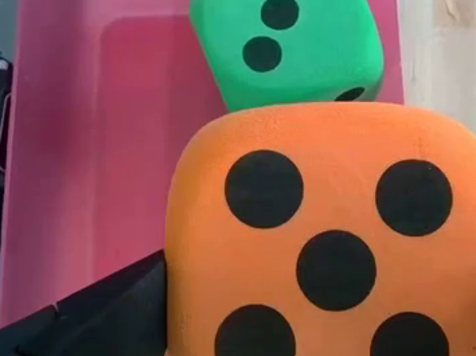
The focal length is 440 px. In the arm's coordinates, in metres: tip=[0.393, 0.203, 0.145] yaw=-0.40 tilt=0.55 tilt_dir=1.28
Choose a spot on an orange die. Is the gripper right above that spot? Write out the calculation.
Orange die: pixel (336, 269)
Where the gripper would land: (345, 271)
Gap right in the picture ≈ -0.002 m
Gap up in the picture ≈ 0.000 m
Picture right, in the arm's axes = (cos(yaw), sin(yaw)) = (cos(-0.40), sin(-0.40)) = (0.921, -0.389)
Picture up, in the arm's axes = (-sin(yaw), cos(yaw)) = (0.389, 0.921)
Move = gap right × picture right + gap up × picture up = -0.002 × (0.921, -0.389) + 0.000 × (0.389, 0.921) = (-0.002, 0.001) m
Goal = tip + move = (0.393, 0.203) + (-0.002, 0.001) = (0.391, 0.204) m
Distance to move = √((-0.002)² + 0.001²) = 0.002 m
Lined up (within 0.02 m)? 0.002 < 0.02, so yes
